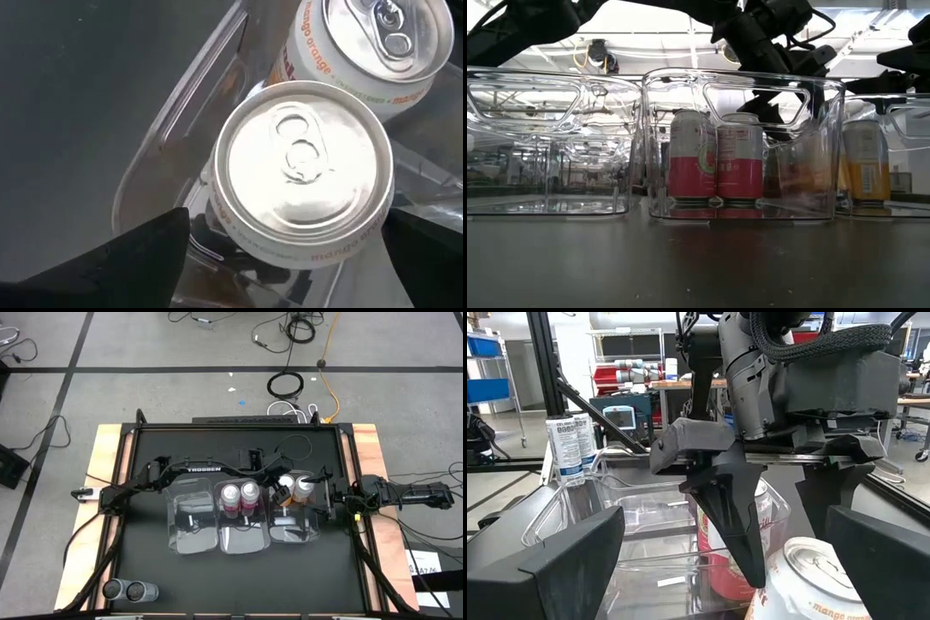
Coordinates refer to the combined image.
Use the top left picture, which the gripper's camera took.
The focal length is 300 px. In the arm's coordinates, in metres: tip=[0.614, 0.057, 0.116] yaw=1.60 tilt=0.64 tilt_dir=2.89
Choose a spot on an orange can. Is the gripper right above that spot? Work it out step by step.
Orange can: pixel (301, 173)
Spot straight below the gripper: (292, 221)
Gap right in the image: about -0.003 m
Gap up in the image: about 0.014 m
Image right, in the arm's axes = (cos(yaw), sin(yaw)) = (cos(1.60), sin(1.60)) = (-0.029, 1.000)
Image up, in the arm's axes = (-sin(yaw), cos(yaw)) = (-1.000, -0.029)
Move = gap right * image right + gap up * image up = -0.003 * (-0.029, 1.000) + 0.014 * (-1.000, -0.029) = (-0.014, -0.003) m
Target = tip + move = (0.614, 0.057) + (-0.014, -0.003) = (0.600, 0.054) m
Length of the move = sqrt((-0.014)^2 + (-0.003)^2) = 0.014 m
Lined up (within 0.02 m)? 0.014 < 0.02, so yes
